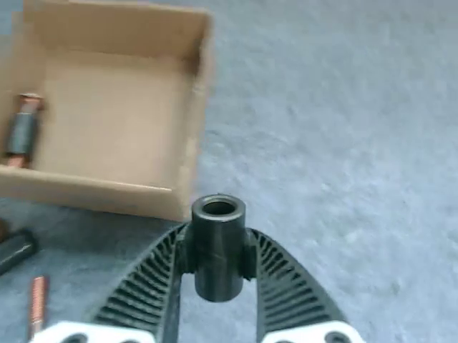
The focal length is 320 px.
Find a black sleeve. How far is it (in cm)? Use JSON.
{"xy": [216, 250], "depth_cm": 11.1}
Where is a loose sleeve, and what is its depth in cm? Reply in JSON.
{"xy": [14, 250], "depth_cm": 20.9}
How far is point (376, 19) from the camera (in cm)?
31.9
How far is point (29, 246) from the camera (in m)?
0.213
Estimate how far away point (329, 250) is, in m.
0.224
